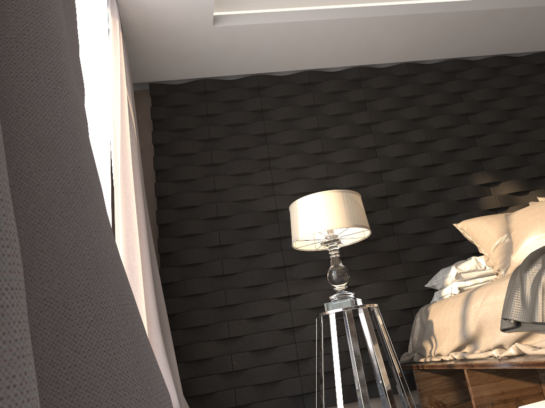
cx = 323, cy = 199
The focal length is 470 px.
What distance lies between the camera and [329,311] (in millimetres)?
2419

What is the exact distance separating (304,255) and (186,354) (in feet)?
3.13

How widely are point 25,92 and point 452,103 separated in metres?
3.60

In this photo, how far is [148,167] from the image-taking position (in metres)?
3.32

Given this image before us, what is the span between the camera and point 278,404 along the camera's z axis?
2806 millimetres

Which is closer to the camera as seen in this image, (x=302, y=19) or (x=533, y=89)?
(x=302, y=19)

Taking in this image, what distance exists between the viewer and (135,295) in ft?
7.19

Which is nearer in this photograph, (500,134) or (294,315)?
(294,315)

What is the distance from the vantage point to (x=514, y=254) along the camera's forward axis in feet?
7.64

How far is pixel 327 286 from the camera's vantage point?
3107 millimetres

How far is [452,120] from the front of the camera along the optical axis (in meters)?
3.62

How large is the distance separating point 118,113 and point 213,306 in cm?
131

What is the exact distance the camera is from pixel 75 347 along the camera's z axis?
0.34 m

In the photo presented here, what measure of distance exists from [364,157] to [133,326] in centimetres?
313

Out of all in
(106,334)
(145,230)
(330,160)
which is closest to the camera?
(106,334)

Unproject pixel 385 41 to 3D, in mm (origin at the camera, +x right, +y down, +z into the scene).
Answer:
(453, -1172, 3463)

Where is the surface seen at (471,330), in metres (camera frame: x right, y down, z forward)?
(0.66, 0.59, 2.11)

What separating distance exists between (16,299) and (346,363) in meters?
2.91

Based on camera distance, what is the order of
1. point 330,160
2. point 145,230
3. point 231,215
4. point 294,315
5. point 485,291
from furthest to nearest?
point 330,160
point 231,215
point 294,315
point 145,230
point 485,291

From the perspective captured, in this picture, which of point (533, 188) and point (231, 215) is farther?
point (533, 188)

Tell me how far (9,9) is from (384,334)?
7.44 feet

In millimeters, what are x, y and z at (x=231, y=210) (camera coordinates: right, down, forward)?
(-631, 74, 3206)

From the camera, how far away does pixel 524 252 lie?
2.29 m
